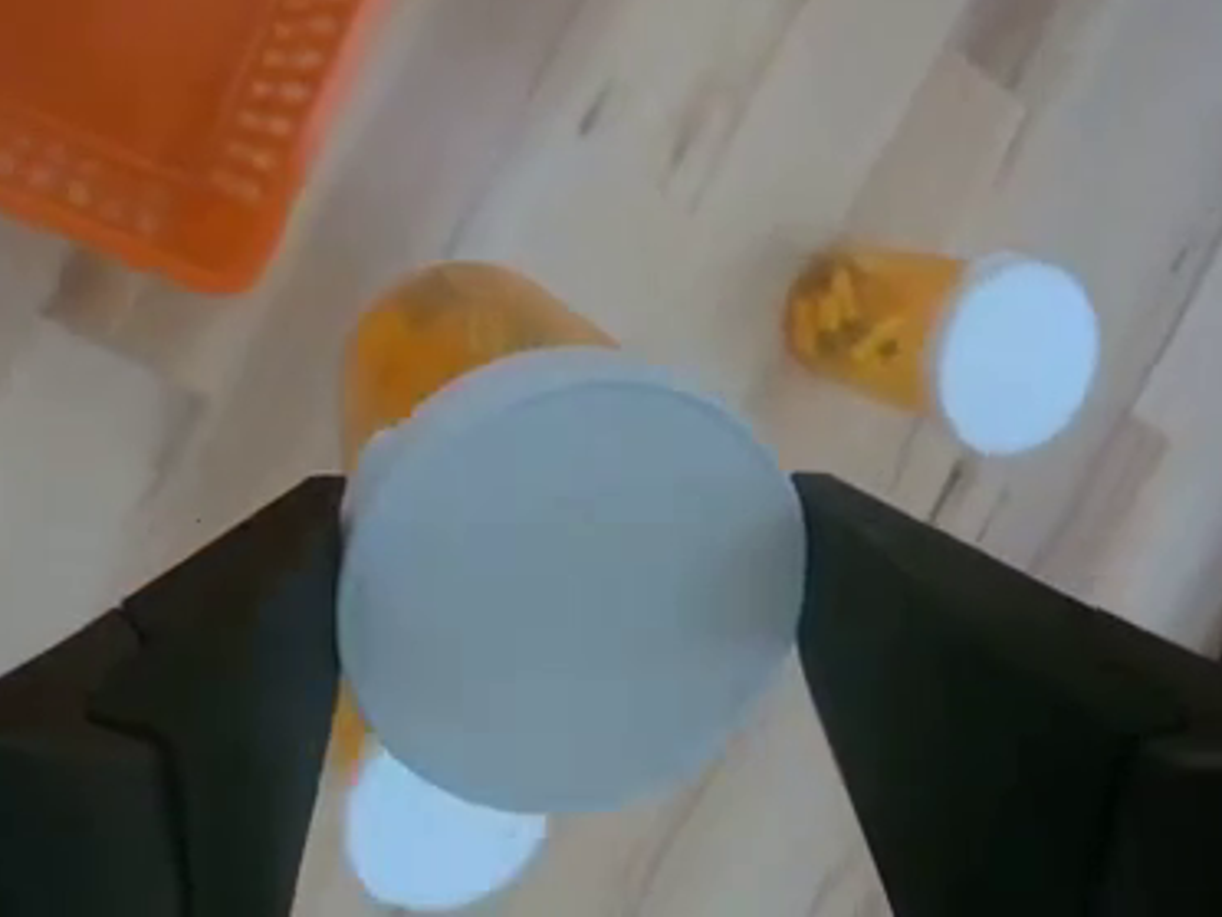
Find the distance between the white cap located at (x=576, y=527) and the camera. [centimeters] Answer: 9.4 cm.
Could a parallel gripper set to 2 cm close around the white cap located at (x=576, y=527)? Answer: No.
